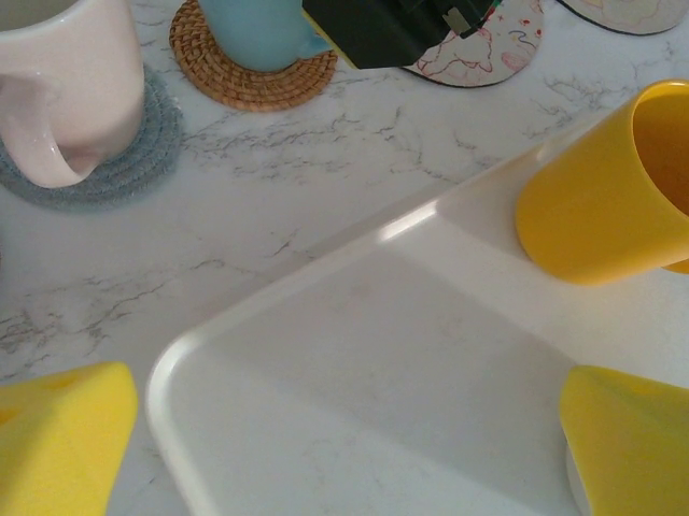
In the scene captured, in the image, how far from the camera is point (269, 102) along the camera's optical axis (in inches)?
10.40

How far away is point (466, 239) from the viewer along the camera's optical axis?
10.33 inches

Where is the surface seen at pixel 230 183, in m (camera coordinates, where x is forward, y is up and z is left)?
(0.247, 0.043, 0.066)

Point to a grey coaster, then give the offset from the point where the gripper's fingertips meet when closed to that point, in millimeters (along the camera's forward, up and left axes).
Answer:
(118, 177), offset (136, 73, 125)

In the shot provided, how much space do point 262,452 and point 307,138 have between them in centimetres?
18.2

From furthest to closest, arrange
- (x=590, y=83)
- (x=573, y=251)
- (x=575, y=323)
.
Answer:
(x=590, y=83)
(x=575, y=323)
(x=573, y=251)

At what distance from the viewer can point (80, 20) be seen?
14.3cm

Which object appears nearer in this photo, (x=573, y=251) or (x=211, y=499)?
(x=211, y=499)

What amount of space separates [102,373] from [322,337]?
14.8 cm

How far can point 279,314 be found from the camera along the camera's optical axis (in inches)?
8.91

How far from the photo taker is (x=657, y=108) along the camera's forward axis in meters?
0.209

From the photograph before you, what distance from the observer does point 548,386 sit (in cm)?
24.3

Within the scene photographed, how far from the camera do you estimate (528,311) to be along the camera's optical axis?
10.05 inches

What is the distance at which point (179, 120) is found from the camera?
0.820 ft

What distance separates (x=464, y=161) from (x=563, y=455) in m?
0.187

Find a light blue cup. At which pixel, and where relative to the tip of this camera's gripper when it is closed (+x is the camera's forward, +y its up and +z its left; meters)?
[258,27], offset (0.131, 0.153, 0.046)

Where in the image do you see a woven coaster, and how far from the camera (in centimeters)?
(253,81), 26.7 centimeters

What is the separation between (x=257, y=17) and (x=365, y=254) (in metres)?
0.139

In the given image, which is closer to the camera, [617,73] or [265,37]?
[265,37]

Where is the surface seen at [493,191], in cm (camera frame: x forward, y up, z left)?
(27.7, 4.2, -9.9)
